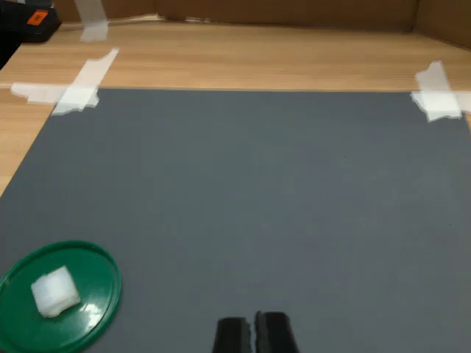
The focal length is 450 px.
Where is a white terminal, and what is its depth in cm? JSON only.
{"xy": [55, 292], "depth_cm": 29.3}
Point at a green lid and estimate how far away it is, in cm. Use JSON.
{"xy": [92, 309], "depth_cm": 29.7}
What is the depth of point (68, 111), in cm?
45.8
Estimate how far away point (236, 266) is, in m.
0.319
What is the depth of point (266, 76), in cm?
48.3
